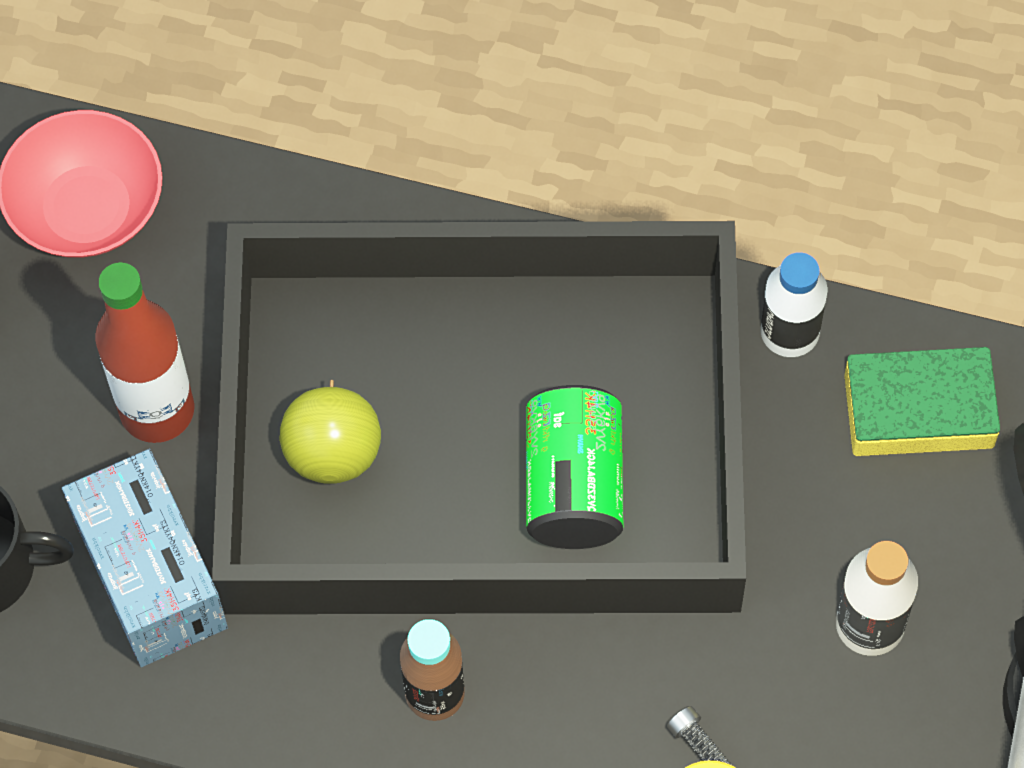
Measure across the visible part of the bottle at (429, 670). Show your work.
Actual size ≈ 4.4 cm
Endpoints: (402, 673), (462, 667)
Size in pixels = √((462 - 402)² + (673 - 667)²) = 60 px
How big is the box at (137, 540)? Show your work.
Actual size ≈ 15.0 cm
Endpoints: (105, 468), (186, 646)
Size in pixels = √((186 - 105)² + (646 - 468)²) = 196 px
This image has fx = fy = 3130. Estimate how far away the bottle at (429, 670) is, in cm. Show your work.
Distance from the camera = focal length · actual size / size in pixels = 3130 · 4.4 / 60 = 229.5 cm
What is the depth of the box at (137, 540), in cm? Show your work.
Distance from the camera = focal length · actual size / size in pixels = 3130 · 15.0 / 196 = 239.5 cm
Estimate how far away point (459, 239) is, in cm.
246.3
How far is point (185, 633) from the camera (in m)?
2.38
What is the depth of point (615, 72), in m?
3.31
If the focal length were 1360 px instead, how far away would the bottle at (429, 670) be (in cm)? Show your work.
Distance from the camera = focal length · actual size / size in pixels = 1360 · 4.4 / 60 = 99.7 cm
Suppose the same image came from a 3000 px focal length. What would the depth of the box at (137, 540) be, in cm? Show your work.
Distance from the camera = focal length · actual size / size in pixels = 3000 · 15.0 / 196 = 229.6 cm
